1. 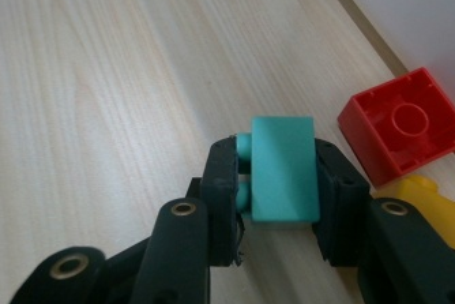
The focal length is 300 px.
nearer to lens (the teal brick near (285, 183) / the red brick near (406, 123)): teal brick
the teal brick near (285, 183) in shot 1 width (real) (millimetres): 19
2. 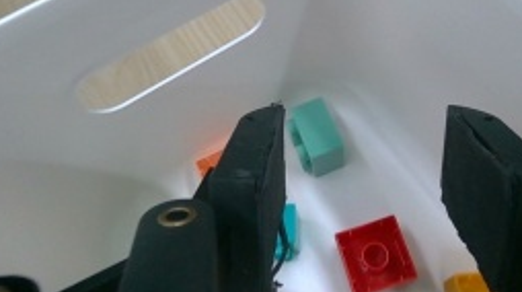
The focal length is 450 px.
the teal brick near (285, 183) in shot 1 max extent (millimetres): 31
